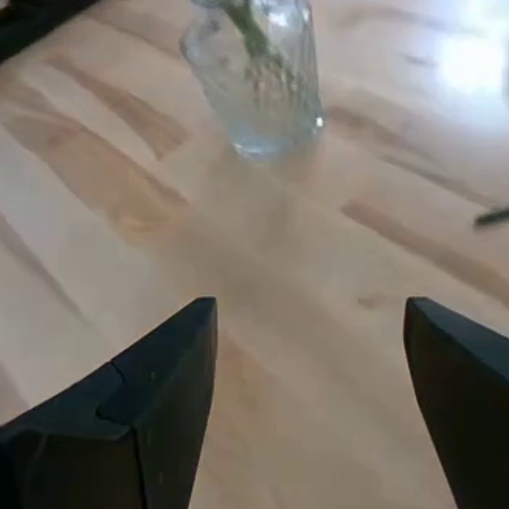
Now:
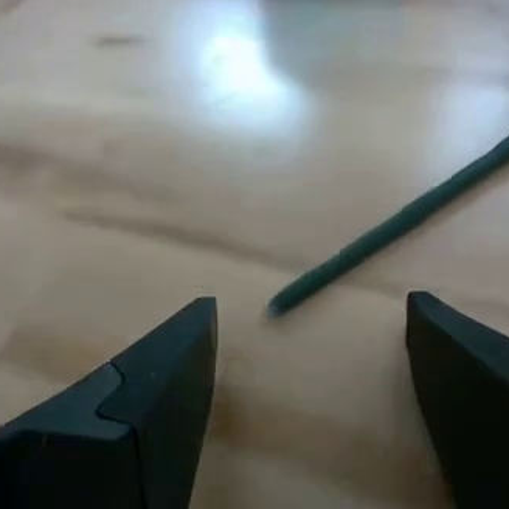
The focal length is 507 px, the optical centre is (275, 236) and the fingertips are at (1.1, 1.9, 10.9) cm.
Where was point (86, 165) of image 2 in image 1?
[392, 132]
